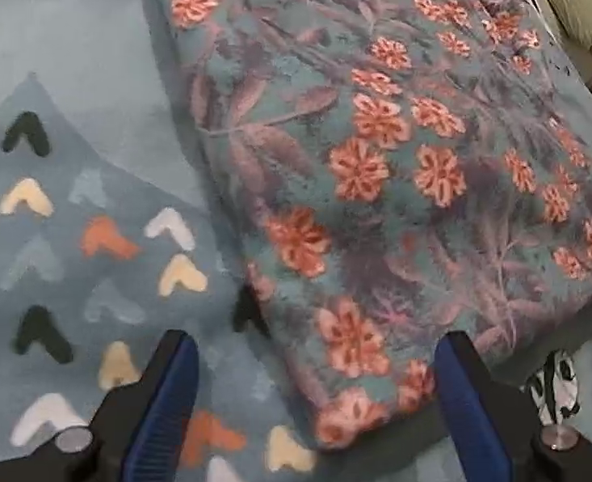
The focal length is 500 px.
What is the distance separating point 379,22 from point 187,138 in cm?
10.8

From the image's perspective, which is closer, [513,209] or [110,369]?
[110,369]

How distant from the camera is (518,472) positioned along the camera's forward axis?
7.1cm

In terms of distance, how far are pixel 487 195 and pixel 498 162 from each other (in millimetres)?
15

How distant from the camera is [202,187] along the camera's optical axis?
0.139 metres

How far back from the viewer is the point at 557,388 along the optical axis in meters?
0.170

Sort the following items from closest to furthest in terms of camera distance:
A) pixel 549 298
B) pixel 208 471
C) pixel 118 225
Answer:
pixel 208 471
pixel 118 225
pixel 549 298

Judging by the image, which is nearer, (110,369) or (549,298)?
(110,369)

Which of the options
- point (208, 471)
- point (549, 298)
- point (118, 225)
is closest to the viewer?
point (208, 471)

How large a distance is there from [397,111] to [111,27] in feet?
0.335

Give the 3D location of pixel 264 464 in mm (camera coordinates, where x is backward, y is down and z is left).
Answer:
(-107, 52, 8)

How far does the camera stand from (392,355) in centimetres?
12.7

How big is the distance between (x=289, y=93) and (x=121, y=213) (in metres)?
0.059

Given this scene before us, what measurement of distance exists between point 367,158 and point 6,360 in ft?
0.355

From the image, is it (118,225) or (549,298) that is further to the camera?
(549,298)

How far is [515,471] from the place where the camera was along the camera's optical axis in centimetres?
7.1

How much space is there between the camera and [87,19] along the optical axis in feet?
0.492

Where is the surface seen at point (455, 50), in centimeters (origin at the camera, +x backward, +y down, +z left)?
(-21.2, -8.8, -7.4)

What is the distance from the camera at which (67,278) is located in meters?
0.108

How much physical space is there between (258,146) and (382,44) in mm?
87

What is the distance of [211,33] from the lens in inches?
5.68

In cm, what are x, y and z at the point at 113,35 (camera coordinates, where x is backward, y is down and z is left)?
(-15.2, -6.9, 6.3)

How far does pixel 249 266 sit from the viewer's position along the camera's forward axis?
130 mm
